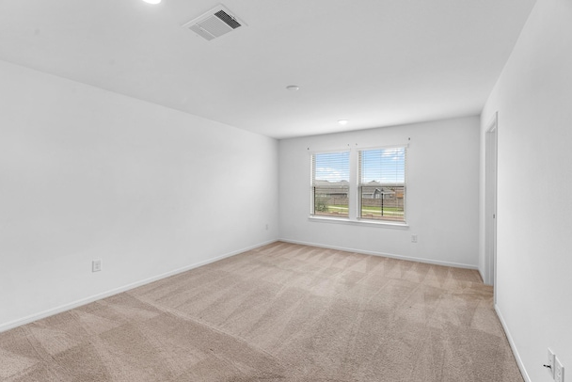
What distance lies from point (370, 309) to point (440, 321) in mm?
677

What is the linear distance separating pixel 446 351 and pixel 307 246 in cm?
371

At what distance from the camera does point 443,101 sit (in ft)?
11.7

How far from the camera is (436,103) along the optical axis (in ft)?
12.1

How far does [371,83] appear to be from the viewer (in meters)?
2.94

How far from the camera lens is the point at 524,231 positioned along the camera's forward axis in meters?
1.91

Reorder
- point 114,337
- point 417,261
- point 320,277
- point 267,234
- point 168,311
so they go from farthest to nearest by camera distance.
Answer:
point 267,234 → point 417,261 → point 320,277 → point 168,311 → point 114,337

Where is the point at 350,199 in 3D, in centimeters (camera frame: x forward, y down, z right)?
(543, 19, 134)

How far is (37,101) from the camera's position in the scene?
2596 millimetres

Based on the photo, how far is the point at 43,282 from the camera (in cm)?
264

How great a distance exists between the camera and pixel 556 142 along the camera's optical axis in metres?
1.42

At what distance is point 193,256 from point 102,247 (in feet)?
4.57

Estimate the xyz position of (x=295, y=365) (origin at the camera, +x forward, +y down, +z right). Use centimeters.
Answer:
(197, 133, 7)

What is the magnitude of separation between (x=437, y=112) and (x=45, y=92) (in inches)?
199

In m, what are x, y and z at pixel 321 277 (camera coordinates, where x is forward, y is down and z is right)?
(3.90, 1.30, 0.53)

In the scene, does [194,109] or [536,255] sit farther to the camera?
[194,109]

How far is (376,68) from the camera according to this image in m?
2.57

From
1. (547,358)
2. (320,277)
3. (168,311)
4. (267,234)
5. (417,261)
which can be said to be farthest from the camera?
(267,234)

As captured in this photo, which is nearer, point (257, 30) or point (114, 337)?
point (257, 30)

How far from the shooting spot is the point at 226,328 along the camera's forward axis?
8.11 ft

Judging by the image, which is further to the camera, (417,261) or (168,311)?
(417,261)

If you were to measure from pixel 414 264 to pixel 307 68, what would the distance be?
377 cm

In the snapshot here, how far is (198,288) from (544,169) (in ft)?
11.7
